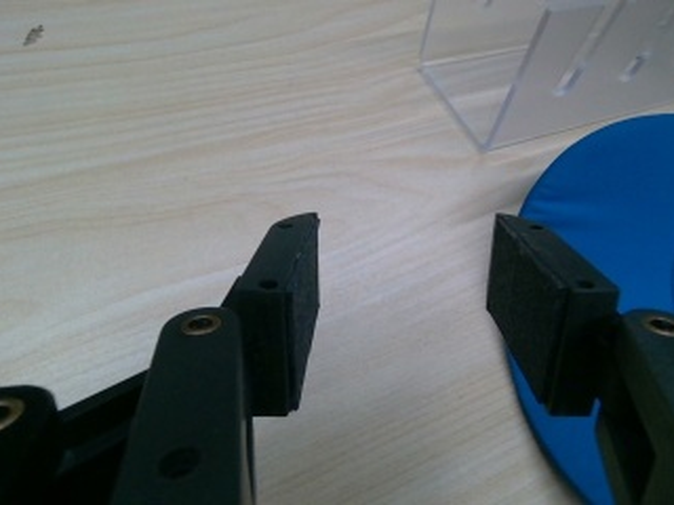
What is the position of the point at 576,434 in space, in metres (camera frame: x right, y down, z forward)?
(0.073, 0.056, 0.134)

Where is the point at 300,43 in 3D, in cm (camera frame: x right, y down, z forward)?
(-1.9, -10.8, 23.7)

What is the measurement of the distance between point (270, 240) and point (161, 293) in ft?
0.243

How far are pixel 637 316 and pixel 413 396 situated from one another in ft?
0.272

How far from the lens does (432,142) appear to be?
20.5 cm

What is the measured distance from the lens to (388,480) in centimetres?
12.8

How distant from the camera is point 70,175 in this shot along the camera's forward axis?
0.179 m

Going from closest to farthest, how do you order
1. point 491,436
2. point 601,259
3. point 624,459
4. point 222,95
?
point 624,459, point 491,436, point 601,259, point 222,95

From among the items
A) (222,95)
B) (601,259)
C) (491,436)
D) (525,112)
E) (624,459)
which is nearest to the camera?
(624,459)

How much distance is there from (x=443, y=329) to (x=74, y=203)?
140 millimetres

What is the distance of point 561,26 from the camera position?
152 mm

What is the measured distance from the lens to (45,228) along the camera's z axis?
6.51 inches

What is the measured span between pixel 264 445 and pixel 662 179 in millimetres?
180

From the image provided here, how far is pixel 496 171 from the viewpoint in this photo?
19.8 cm

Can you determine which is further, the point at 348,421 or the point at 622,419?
the point at 348,421

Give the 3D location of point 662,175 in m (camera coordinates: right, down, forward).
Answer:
(0.133, -0.031, 0.175)

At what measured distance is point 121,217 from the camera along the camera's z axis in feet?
0.559

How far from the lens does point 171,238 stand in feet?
0.547

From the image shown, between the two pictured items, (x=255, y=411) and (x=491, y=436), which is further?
(x=491, y=436)

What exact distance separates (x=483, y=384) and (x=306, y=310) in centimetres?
8.1

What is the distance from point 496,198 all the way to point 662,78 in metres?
0.111

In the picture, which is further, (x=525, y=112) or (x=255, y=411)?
(x=525, y=112)

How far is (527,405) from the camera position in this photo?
139 mm
